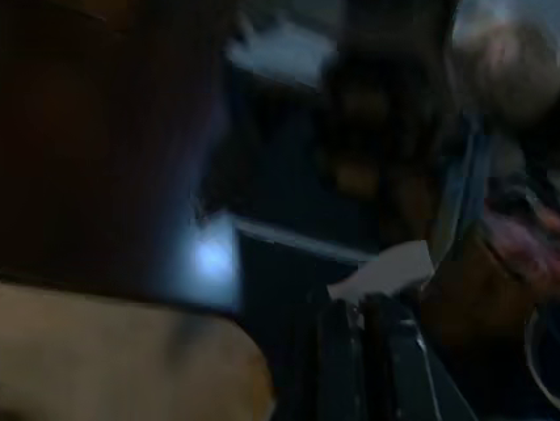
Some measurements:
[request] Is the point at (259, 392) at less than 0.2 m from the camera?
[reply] no
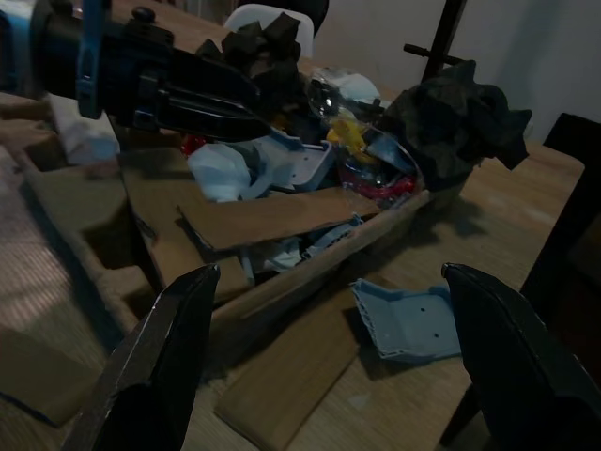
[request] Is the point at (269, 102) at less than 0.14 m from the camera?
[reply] no
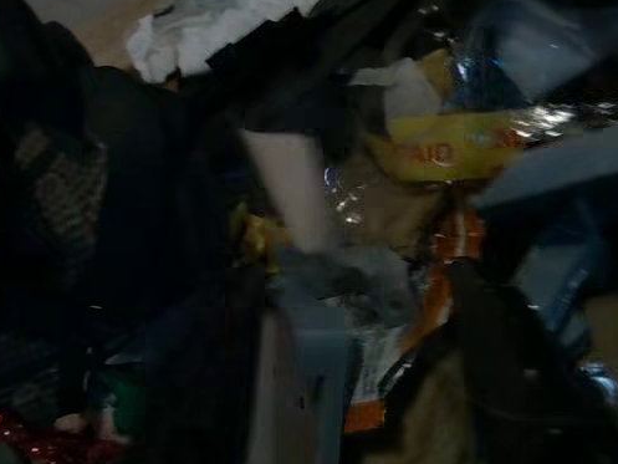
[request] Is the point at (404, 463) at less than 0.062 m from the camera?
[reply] no
